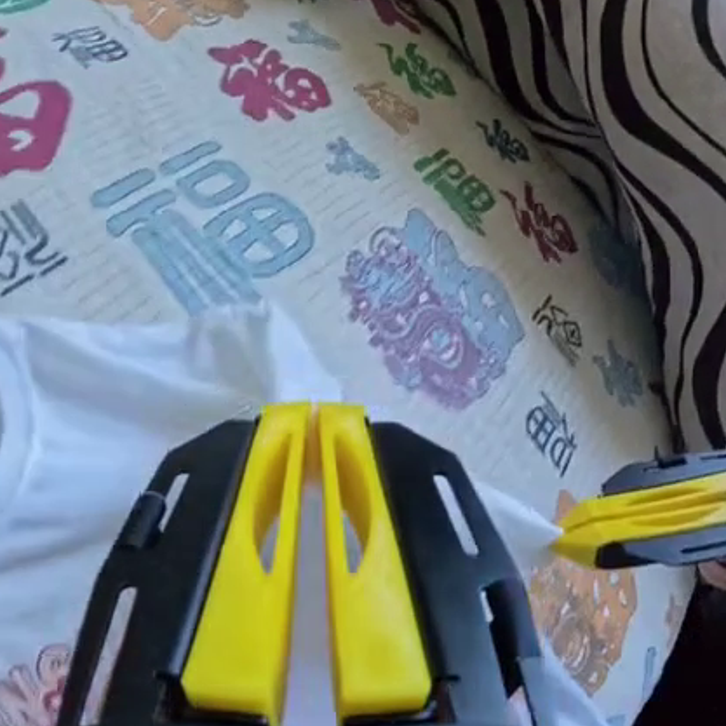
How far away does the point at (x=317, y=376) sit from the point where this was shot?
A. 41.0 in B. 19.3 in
B.
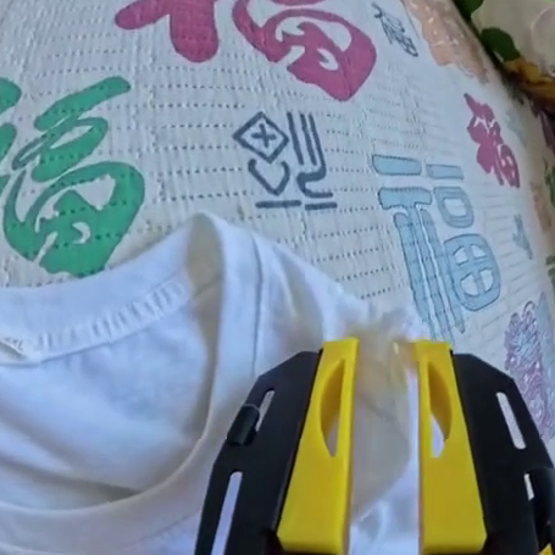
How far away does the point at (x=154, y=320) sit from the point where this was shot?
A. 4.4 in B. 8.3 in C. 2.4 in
B.
